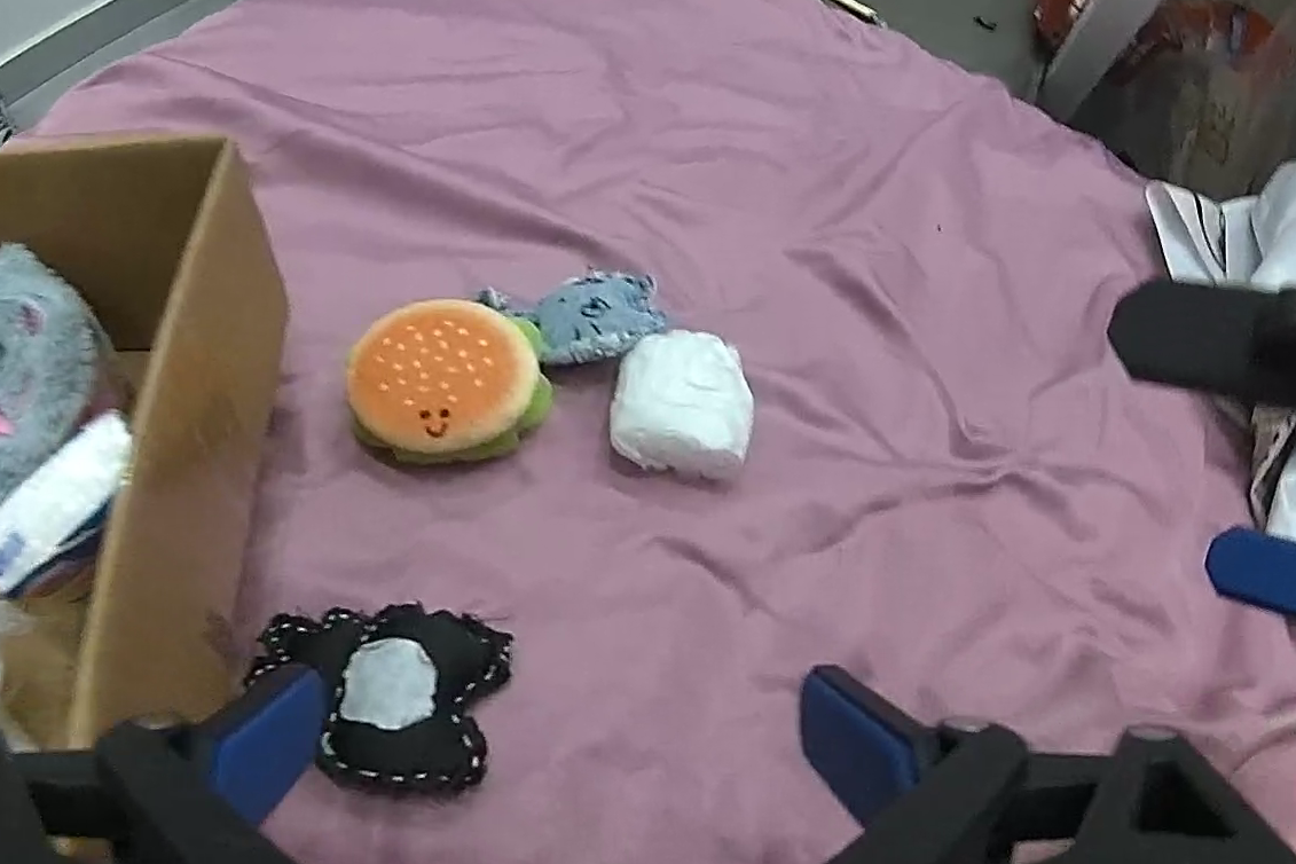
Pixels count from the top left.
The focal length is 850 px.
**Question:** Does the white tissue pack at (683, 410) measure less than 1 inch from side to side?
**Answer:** no

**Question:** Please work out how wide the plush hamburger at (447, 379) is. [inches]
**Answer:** Maybe 2.3 inches.

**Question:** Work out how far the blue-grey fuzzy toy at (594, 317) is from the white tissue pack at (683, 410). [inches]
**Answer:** About 1.9 inches apart.

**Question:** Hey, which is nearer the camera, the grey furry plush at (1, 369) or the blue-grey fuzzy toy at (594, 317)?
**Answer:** The grey furry plush is in front.

